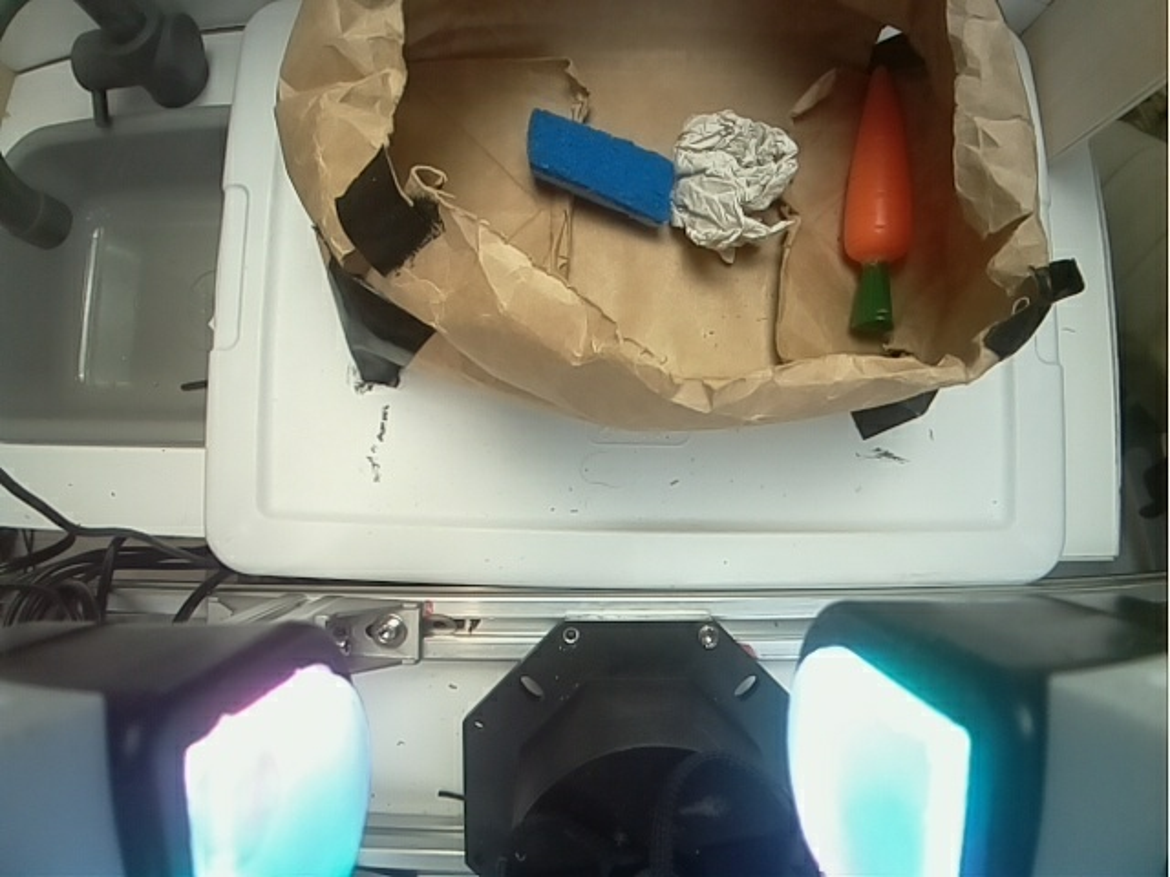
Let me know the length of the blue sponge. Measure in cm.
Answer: 7.0
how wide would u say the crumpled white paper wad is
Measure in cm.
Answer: 4.5
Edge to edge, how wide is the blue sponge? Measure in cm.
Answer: 3.0
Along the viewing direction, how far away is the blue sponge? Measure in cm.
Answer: 26.5
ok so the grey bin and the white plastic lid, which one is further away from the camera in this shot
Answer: grey bin
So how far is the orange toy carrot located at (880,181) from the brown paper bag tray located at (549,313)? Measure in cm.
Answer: 20.2
